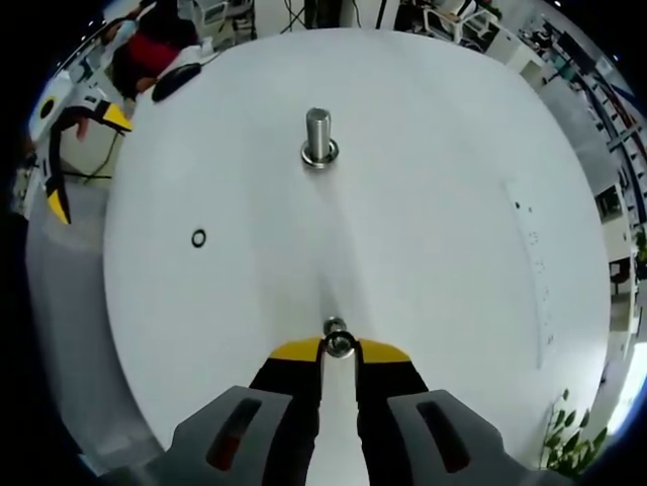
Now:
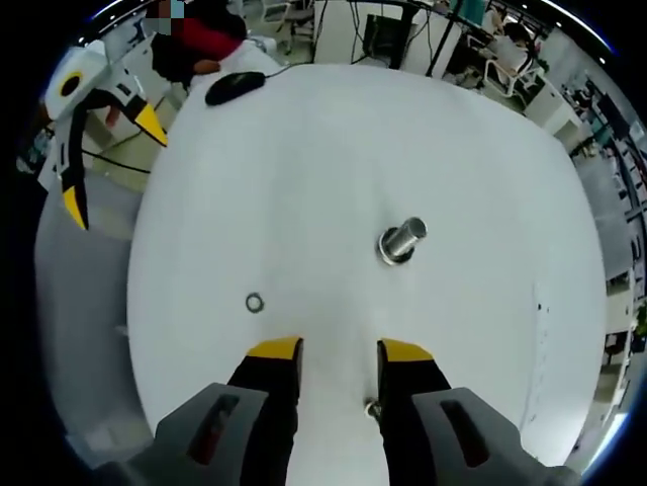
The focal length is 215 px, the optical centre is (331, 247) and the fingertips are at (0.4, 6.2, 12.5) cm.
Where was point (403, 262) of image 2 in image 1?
[330, 164]
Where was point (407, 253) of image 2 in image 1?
[332, 153]
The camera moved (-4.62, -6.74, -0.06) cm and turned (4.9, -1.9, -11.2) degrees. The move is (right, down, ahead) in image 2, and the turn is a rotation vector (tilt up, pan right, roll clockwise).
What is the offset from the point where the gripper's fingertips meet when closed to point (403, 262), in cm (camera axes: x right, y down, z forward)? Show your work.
In image 1: (330, 164)
Lens distortion: small
Without the rotation = (330, 164) rotated by (-4.9, 1.9, 11.2) degrees = (351, 186)
Disparity in y = 186 - 262 = -76 px
Pixels from centre = 186 - 247 = -61 px
Depth = (focal length × move down - pixels from centre × move ahead) / disparity = (215 × (-6.74) - (-61) × (-0.06)) / (-76) = (-1449.1 - 3.66) / (-76) = -1452.76 / (-76) = 19.1 cm
Right of the camera ≈ 6.7 cm
Down from the camera ≈ 1.4 cm
Offset = (right, down, depth) - fingertips = (6.7, 1.4, 19.1) - (0.4, 6.2, 12.5) = (6.3, -4.8, 6.6) cm
Between the fingers? no
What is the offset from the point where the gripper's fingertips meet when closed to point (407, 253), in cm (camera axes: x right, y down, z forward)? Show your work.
In image 1: (332, 153)
Lens distortion: small
Without the rotation = (332, 153) rotated by (-4.9, 1.9, 11.2) degrees = (355, 176)
Disparity in y = 176 - 253 = -77 px
Pixels from centre = 176 - 247 = -71 px
Depth = (focal length × move down - pixels from centre × move ahead) / disparity = (215 × (-6.74) - (-71) × (-0.06)) / (-77) = (-1449.1 - 4.26) / (-77) = -1453.36 / (-77) = 18.9 cm
Right of the camera ≈ 7.0 cm
Down from the camera ≈ 0.5 cm
Offset = (right, down, depth) - fingertips = (7.0, 0.5, 18.9) - (0.4, 6.2, 12.5) = (6.6, -5.7, 6.4) cm
Between the fingers? no
